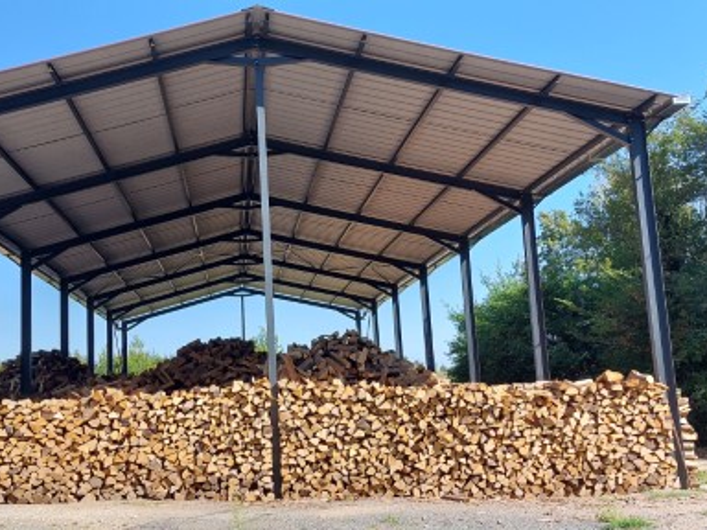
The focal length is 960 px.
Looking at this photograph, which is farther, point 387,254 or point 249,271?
point 249,271

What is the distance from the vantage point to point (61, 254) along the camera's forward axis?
65.9ft

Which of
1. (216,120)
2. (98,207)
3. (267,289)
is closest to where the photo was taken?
(267,289)

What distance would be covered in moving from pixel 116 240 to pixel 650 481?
12513 millimetres

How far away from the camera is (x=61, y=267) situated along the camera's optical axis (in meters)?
21.2

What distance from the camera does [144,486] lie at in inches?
439

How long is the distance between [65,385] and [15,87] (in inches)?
369

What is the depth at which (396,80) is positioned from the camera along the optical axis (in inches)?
488

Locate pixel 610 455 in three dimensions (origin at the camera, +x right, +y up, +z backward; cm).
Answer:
(305, -227, -1168)

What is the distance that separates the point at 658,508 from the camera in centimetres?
1003

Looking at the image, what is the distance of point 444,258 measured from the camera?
22606 mm

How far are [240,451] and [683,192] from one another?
50.1ft

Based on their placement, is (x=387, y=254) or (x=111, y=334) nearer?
(x=387, y=254)

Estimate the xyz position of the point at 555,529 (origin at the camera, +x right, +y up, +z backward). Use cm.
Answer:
(180, -237, -878)

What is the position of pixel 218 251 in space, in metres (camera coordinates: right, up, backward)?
(-3.48, 0.36, -24.55)

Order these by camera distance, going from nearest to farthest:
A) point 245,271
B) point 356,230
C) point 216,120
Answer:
1. point 216,120
2. point 356,230
3. point 245,271

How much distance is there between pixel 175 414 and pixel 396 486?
271cm

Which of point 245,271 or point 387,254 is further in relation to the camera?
point 245,271

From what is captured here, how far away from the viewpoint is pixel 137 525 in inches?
359

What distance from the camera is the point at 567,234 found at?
30073 millimetres

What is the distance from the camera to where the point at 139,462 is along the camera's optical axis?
1114 cm

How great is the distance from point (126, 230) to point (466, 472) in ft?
33.9

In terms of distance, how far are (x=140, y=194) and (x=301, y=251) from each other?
282 inches
